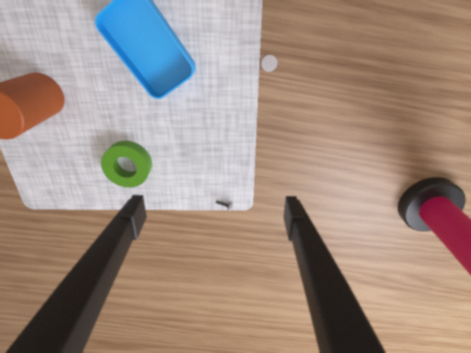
am i left of the roll of tape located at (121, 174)
Answer yes or no. no
How far must the fingertips go to be at the coin? Round it. Roughly 26 centimeters.
What's the left-right separation from the fingertips to the tray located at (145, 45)? Round it. Maybe 9 centimeters left.
How far is the cylinder from my fingertips? Round it. My estimate: 27 centimeters.
